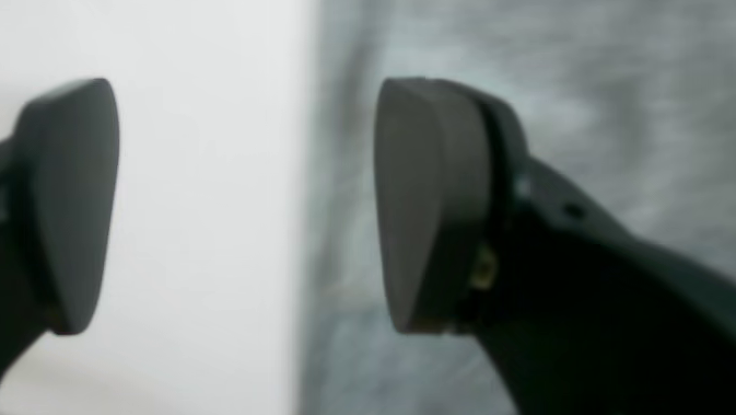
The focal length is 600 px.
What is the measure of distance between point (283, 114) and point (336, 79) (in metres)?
0.024

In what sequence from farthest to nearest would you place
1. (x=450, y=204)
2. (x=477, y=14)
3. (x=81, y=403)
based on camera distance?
1. (x=81, y=403)
2. (x=477, y=14)
3. (x=450, y=204)

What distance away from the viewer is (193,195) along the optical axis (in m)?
0.239

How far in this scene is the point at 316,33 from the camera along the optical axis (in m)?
0.219

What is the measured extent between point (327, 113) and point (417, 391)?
11.0 cm

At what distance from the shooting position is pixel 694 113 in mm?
208

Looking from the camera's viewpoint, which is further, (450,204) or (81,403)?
(81,403)

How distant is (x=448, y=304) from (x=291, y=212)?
0.479 ft

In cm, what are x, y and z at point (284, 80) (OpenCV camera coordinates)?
(-3.2, -4.9, 22.4)

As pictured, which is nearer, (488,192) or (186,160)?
(488,192)

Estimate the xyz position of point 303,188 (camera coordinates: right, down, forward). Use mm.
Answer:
(-26, -7, 230)

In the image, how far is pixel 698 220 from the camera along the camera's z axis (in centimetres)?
21.4

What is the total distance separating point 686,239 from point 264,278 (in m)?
0.147

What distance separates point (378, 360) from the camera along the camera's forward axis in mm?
237

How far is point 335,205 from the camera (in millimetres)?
229

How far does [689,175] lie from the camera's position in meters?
0.211

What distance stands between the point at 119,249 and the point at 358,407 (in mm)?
119

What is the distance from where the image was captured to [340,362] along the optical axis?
0.240 meters

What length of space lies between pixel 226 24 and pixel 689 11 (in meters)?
0.157

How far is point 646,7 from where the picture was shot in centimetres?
20.3

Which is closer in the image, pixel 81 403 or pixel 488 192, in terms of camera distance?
pixel 488 192

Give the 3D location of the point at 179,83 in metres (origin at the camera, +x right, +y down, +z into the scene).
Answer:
(-0.077, -0.050, 0.231)

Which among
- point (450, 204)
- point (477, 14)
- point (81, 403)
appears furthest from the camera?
point (81, 403)
